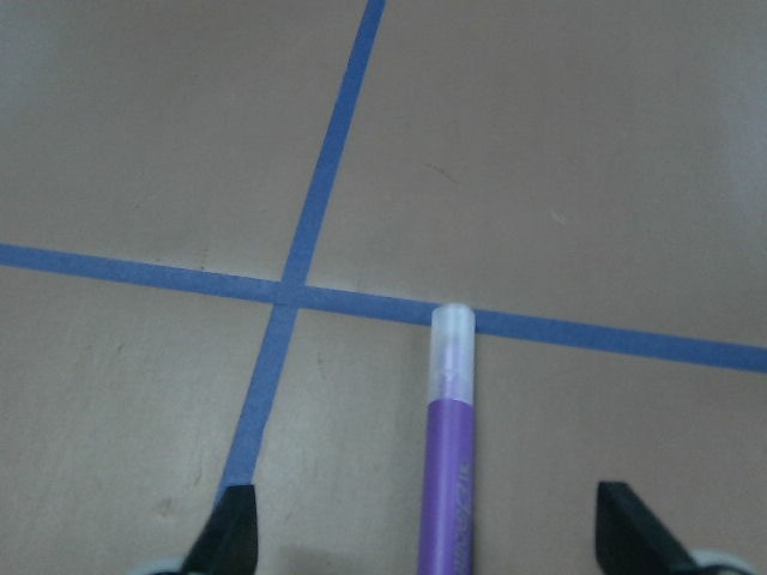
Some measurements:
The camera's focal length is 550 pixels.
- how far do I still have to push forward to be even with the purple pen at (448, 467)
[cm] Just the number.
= 1.0
